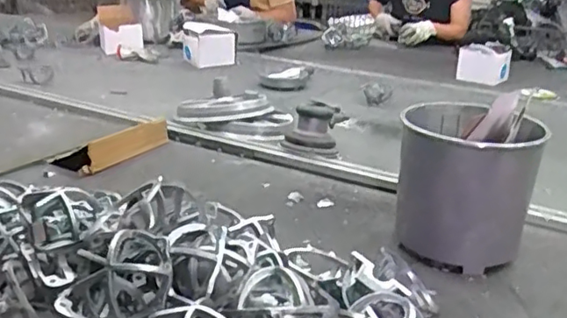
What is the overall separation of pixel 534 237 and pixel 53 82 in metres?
1.140

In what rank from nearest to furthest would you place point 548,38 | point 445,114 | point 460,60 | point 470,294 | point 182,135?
point 470,294 < point 445,114 < point 182,135 < point 460,60 < point 548,38

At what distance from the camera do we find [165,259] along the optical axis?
54.0 cm

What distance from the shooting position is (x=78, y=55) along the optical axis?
6.263 feet

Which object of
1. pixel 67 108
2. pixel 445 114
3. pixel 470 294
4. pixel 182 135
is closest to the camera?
pixel 470 294

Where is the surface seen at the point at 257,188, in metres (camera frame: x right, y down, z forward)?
(-0.042, 0.049, 0.972)

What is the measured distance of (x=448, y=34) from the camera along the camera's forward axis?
2400 mm

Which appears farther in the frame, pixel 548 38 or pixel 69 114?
pixel 548 38

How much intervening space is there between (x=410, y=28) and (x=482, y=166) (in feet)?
6.267

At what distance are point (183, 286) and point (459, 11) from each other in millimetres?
2269

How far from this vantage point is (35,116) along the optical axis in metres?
1.266

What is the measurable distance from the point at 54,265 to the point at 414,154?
44.0 centimetres

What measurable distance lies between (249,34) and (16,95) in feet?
3.156

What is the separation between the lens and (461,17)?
2.547 metres

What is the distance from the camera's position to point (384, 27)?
8.630ft

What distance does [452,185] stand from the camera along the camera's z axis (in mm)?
714

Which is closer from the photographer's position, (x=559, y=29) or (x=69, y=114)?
(x=69, y=114)

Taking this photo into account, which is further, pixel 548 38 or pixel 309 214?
pixel 548 38

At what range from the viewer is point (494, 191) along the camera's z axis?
2.342 ft

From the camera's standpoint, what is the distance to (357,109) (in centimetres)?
155.8

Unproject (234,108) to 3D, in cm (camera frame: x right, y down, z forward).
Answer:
(-10.0, -10.5, 121.9)

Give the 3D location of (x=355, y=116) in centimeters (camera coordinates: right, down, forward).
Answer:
(18.5, -11.1, 153.2)

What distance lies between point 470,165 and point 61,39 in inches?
63.52
